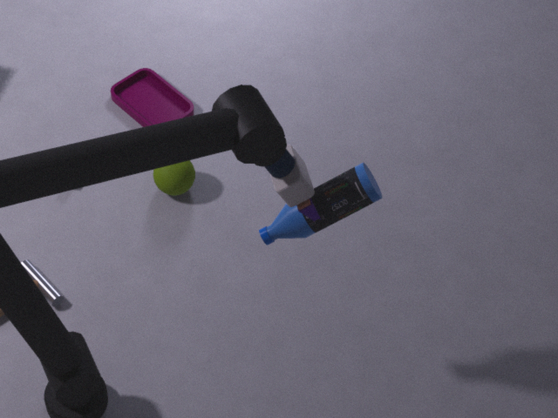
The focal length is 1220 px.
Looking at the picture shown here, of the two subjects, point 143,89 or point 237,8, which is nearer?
point 143,89

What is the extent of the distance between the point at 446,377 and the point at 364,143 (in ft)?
1.904

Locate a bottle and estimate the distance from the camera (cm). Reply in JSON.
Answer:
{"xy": [327, 205], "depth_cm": 201.4}

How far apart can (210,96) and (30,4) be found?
19.97 inches

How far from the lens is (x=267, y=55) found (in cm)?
272.6

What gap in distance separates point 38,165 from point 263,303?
0.738 m

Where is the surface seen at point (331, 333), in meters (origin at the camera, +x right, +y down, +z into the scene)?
(0.098, 0.230, 2.269)

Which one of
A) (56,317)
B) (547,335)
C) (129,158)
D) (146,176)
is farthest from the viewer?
(146,176)

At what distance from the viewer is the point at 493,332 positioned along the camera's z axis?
2279 millimetres

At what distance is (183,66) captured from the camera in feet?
8.849

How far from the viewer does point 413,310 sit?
7.563ft

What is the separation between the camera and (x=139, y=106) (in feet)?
8.576

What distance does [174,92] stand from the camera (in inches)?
103.33

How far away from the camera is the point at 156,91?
2.642 metres

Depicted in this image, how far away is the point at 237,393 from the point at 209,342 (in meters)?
0.118

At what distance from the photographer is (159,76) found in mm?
2648

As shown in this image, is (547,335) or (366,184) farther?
(547,335)

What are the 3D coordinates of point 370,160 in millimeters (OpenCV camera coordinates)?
(191, -100, 2538)
